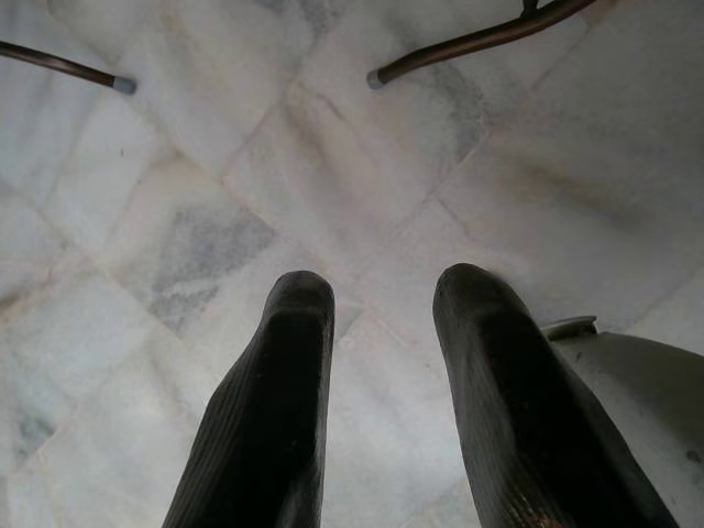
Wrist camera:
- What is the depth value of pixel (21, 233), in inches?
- 33.1 inches.
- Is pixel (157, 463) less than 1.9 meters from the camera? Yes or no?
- Yes.
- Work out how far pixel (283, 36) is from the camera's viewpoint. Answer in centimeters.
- 70.6 centimeters.
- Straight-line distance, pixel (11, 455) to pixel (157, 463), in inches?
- 12.5 inches.
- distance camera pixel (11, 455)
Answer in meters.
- 0.855 meters.
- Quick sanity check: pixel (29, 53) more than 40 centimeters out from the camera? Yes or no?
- Yes.
